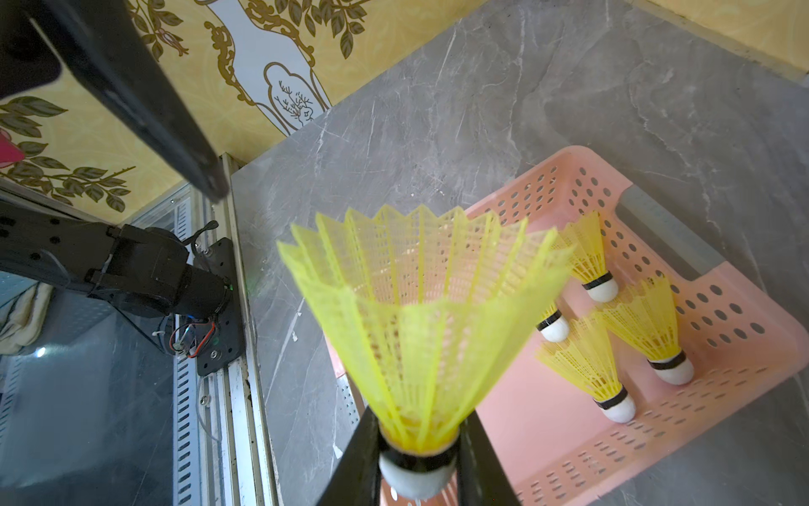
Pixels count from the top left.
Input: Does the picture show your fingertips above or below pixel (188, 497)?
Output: Above
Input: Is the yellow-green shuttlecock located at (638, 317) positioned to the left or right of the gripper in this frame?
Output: Right
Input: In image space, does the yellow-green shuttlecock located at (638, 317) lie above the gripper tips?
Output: Yes
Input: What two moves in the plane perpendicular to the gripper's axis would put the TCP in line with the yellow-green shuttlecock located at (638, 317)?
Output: 19.3 centimetres right / 6.6 centimetres down
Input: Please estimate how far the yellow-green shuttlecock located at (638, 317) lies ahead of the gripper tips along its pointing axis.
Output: 13.7 centimetres
